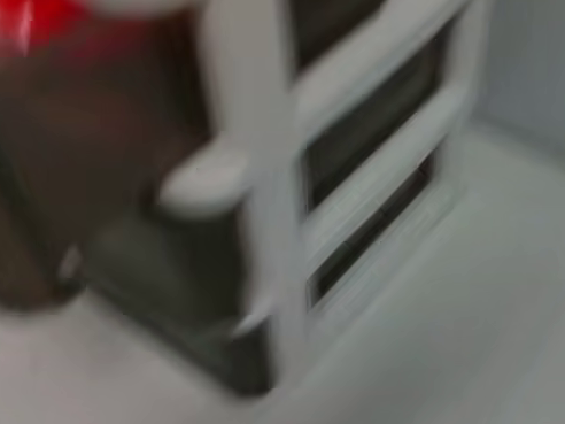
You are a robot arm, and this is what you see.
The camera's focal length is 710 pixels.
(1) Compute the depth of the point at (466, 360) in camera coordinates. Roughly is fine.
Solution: 0.41m
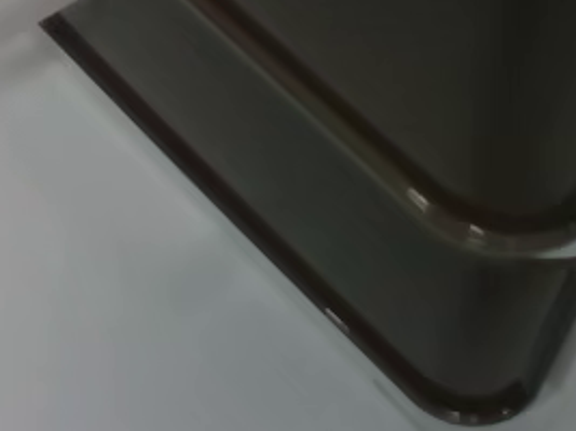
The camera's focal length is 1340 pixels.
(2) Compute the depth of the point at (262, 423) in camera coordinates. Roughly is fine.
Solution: 0.31m
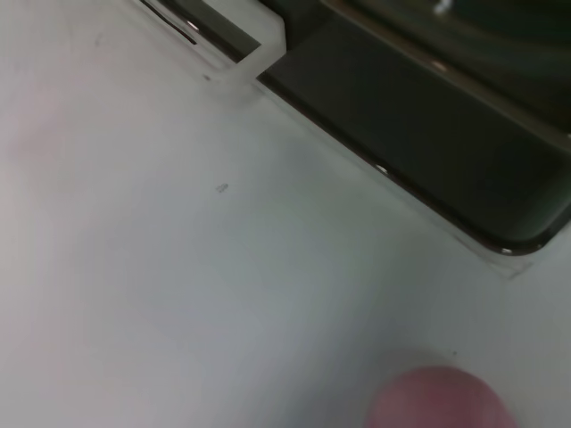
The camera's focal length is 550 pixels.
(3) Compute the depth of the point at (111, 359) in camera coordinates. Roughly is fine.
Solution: 0.25m
